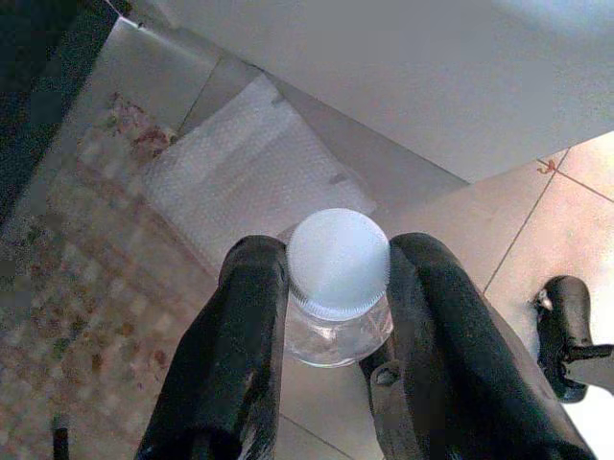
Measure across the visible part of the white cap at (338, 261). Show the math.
Physical span ≈ 2.8 cm
Opposite edges: (338, 209), (338, 320)
Span in the image = 320 − 209 = 111 px
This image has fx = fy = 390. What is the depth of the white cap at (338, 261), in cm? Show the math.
Depth = focal length × physical span / span in the image = 390 × 2.8 / 111 = 9.8 cm
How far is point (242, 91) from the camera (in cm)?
65.7
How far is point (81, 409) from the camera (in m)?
0.68
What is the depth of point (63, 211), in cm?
68.8
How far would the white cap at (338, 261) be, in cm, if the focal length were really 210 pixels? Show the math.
Depth = focal length × physical span / span in the image = 210 × 2.8 / 111 = 5.3 cm
